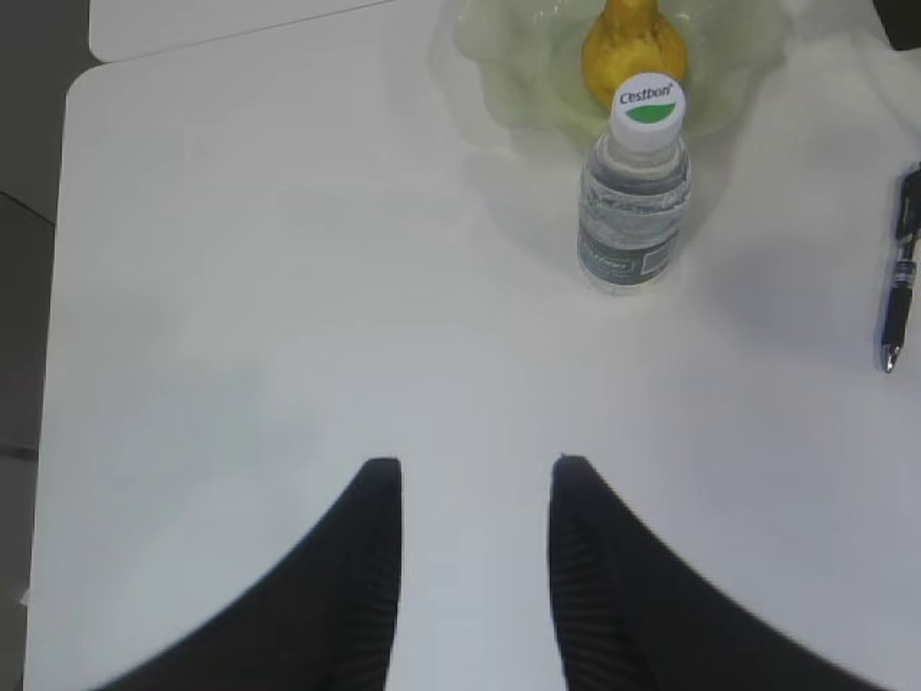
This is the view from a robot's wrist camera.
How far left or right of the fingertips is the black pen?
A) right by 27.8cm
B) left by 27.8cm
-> A
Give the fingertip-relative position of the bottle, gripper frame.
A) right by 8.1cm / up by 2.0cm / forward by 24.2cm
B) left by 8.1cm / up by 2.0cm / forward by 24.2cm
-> A
